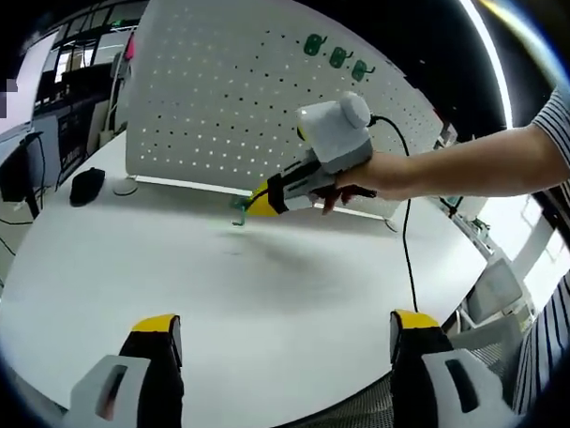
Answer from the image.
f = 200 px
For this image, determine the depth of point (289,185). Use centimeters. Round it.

25 cm or so.

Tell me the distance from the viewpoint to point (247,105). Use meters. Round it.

It's roughly 0.29 m from the lens.

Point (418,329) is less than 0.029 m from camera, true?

no

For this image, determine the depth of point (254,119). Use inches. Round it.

The depth is 12 in.

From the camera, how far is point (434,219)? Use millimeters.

Around 994 mm.

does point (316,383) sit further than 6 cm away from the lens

yes

